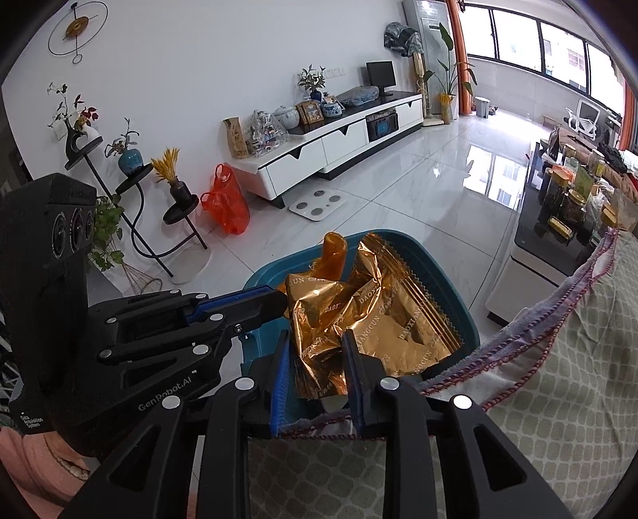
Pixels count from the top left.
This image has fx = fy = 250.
From the viewpoint of this photo, pixel (x=438, y=208) is one hundred twenty-seven centimetres away.
From the viewpoint of this photo, pixel (x=404, y=337) is twelve centimetres away.
From the viewpoint of this photo, pixel (x=210, y=407) is seven centimetres away.
From the viewpoint of this photo, pixel (x=307, y=471) is nine centimetres away.
From the viewpoint of this photo, pixel (x=385, y=432) is six centimetres away.
From the viewpoint of this photo, pixel (x=256, y=232) is one hundred forty-four centimetres away.
